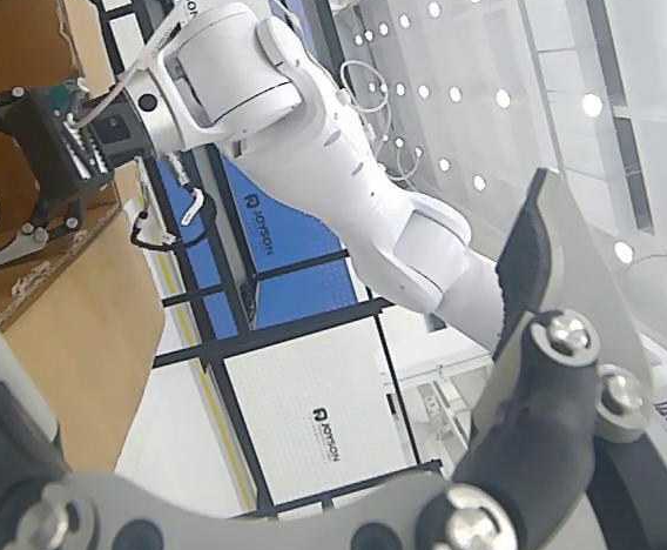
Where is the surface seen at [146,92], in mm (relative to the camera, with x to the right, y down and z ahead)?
(-136, -130, 383)

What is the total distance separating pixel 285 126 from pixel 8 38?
0.281 meters

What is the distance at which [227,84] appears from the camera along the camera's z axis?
41.1 cm

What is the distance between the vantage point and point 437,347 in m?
4.631

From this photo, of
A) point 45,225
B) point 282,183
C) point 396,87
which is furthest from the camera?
point 396,87

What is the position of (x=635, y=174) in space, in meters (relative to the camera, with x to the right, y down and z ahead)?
(2.353, -0.781, 4.566)

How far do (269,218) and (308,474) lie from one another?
1.763m

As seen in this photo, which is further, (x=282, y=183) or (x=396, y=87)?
(x=396, y=87)

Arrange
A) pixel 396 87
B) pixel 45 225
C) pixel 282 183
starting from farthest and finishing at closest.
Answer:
pixel 396 87 > pixel 282 183 > pixel 45 225

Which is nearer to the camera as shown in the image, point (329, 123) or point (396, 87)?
point (329, 123)

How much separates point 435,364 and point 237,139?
4.369 m

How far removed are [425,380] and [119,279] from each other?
433.4 centimetres

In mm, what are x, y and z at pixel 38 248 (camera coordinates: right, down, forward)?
(-223, -17, 407)

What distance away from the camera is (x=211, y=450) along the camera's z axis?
352.5cm

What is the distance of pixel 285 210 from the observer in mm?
3424

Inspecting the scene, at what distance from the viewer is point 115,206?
0.513 metres

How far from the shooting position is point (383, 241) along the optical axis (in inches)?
21.53

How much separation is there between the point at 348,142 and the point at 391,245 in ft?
0.370

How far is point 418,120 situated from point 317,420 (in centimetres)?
416.7

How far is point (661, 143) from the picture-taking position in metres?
4.021

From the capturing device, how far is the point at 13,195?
512 millimetres

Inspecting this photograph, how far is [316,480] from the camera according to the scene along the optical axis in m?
4.079
